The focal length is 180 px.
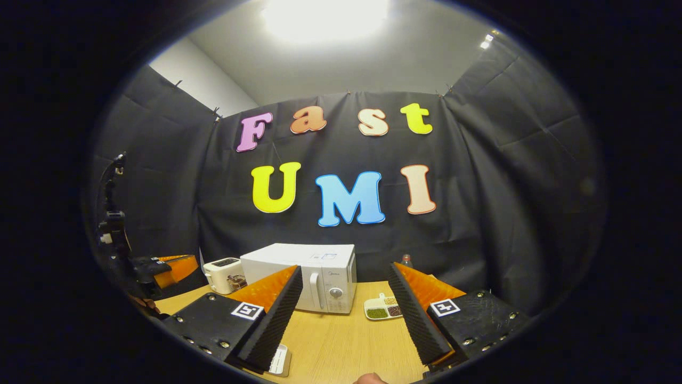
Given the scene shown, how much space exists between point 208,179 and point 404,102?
146.7cm

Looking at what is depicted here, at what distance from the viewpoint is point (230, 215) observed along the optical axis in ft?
2.847

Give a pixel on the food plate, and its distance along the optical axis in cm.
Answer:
(383,308), 46.7 cm

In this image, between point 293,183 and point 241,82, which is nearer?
point 293,183

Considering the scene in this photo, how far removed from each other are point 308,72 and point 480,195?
7.679ft

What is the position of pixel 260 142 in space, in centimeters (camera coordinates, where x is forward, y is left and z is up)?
(95.1, 52.1, 38.4)

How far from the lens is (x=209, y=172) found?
0.898 meters

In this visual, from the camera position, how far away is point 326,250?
2.165ft

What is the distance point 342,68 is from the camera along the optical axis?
1.541m

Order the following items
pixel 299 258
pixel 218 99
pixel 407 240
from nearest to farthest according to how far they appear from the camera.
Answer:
pixel 299 258 → pixel 407 240 → pixel 218 99

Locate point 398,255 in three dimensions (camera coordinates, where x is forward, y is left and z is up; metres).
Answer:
(0.790, -0.287, -0.343)

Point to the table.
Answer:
(341, 341)

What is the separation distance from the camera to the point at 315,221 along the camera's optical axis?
84.6cm

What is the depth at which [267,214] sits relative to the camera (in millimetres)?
861

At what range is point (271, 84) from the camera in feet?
5.781

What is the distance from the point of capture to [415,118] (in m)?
0.915

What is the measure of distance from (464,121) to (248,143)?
1.374 m

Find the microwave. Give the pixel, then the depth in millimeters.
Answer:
[309, 256], 581 millimeters

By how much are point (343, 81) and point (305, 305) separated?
250.9cm

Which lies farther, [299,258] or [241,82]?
[241,82]
